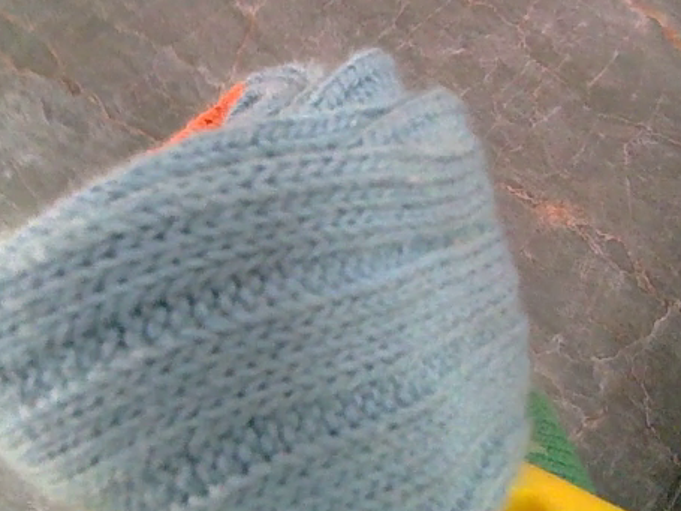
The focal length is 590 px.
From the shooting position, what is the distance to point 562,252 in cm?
23.9

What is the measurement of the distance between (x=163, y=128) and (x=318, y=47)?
0.074 meters

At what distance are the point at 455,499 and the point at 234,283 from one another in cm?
3.2

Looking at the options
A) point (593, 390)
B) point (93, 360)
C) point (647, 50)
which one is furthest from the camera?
point (647, 50)

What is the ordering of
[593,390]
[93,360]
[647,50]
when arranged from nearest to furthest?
[93,360], [593,390], [647,50]

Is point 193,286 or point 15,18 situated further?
point 15,18

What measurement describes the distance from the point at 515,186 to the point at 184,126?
14.1 centimetres

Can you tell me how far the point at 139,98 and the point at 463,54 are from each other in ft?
0.457

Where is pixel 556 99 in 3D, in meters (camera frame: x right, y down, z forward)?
(0.093, -0.067, 0.248)

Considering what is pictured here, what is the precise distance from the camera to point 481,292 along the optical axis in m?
0.071

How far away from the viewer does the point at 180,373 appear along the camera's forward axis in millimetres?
52

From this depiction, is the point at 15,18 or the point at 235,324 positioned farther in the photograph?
the point at 15,18

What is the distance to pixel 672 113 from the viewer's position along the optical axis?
0.813ft

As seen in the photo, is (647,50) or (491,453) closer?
(491,453)

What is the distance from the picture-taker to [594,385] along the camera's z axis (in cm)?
23.2

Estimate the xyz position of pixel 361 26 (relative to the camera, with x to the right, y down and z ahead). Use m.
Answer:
(0.009, -0.100, 0.252)

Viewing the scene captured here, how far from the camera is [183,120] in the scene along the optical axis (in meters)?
0.245

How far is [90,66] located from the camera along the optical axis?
0.813 ft

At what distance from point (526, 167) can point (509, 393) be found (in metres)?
0.190

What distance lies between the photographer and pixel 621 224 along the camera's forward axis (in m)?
0.241

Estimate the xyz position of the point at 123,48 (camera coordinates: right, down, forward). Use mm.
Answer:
(-93, -88, 249)

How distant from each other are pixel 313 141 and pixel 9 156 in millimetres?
229

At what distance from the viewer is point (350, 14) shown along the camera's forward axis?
252mm
